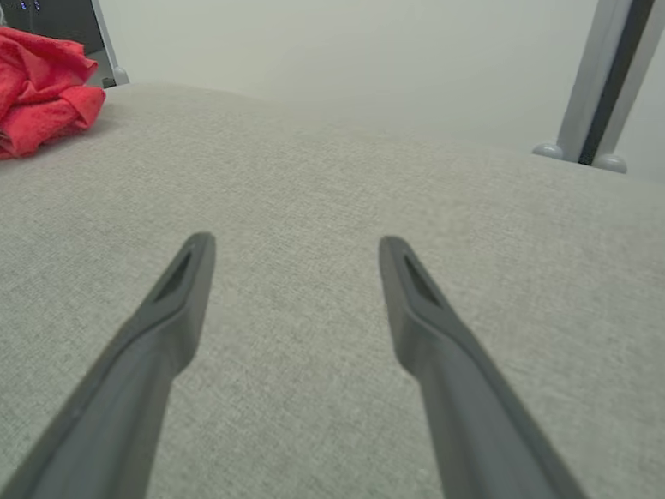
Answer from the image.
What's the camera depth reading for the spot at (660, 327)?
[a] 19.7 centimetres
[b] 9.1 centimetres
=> [a] 19.7 centimetres
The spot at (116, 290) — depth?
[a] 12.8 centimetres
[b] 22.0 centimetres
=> [b] 22.0 centimetres
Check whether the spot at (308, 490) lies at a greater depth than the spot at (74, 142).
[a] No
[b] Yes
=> [a] No
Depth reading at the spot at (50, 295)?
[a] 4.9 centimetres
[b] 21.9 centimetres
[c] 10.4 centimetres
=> [b] 21.9 centimetres
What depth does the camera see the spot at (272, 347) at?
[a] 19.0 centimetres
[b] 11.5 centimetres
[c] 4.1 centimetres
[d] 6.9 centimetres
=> [a] 19.0 centimetres
